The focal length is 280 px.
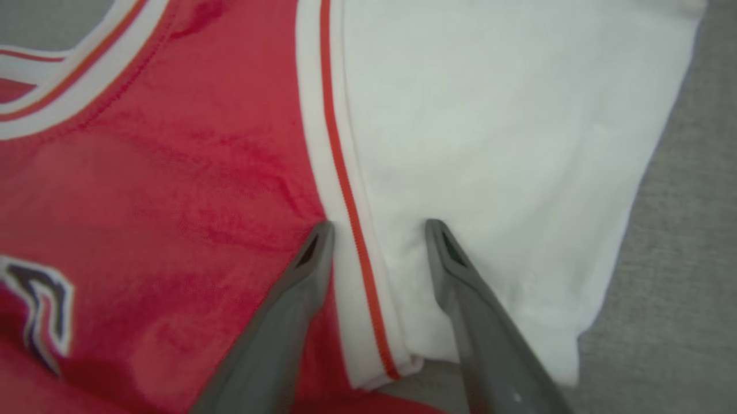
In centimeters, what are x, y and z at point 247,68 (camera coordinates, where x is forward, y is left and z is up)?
(13.0, 5.5, 6.4)

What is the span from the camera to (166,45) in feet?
0.45

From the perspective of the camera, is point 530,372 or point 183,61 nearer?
point 530,372

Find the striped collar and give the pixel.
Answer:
[63, 97]

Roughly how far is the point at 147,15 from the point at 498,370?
0.20 meters

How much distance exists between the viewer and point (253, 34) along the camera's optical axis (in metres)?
0.13

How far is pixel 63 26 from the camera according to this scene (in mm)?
140

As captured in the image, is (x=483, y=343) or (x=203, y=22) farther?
(x=203, y=22)

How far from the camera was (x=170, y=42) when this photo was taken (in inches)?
5.38

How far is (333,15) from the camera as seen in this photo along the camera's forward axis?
0.405 feet

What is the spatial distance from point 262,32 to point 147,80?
6.4 cm

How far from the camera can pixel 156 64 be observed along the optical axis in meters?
0.14

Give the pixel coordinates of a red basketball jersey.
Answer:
(173,189)

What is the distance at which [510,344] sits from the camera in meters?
0.06

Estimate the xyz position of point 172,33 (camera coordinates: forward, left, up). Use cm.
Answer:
(13.6, 9.7, 8.5)

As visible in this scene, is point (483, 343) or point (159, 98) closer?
point (483, 343)

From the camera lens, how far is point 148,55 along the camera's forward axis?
0.14m

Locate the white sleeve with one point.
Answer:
(489, 144)

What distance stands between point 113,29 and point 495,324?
21.3cm

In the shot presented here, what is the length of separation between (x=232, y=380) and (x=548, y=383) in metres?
0.06
